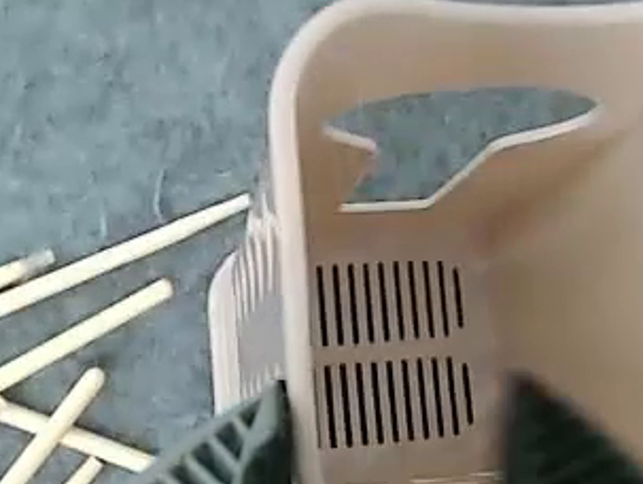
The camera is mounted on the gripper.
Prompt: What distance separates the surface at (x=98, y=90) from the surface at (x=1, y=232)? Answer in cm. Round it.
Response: 5 centimetres.

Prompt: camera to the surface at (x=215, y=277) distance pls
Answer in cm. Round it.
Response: 26 centimetres.

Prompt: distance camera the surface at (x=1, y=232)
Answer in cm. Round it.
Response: 27 centimetres.

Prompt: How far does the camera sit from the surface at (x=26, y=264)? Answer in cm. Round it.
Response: 27 centimetres.

